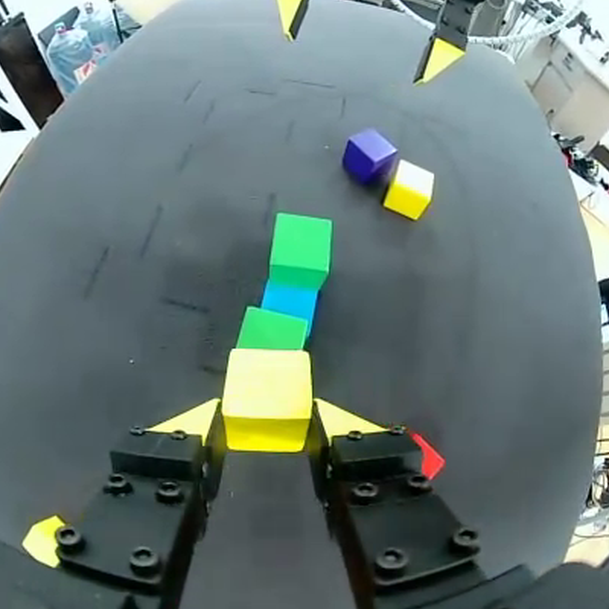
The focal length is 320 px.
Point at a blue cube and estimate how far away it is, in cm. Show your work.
Pixel: (286, 299)
Edge pixels: (263, 303), (314, 313)
Apparent size = √((314 − 263)² + (313 − 303)²) = 52 px
Actual size ≈ 3.0 cm
Distance from the camera = focal length × actual size / apparent size = 320 × 3.0 / 52 = 18.5 cm
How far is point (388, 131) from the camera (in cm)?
27.6
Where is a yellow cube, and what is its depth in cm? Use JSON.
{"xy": [267, 404], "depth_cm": 10.2}
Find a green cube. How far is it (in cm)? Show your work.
Pixel: (300, 261)
Edge pixels: (296, 285), (306, 216)
Apparent size = √((306 − 296)² + (285 − 216)²) = 70 px
Actual size ≈ 3.7 cm
Distance from the camera = focal length × actual size / apparent size = 320 × 3.7 / 70 = 16.9 cm
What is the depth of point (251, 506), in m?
0.165
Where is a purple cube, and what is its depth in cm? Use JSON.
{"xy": [367, 157], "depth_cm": 22.6}
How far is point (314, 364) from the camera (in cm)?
19.9
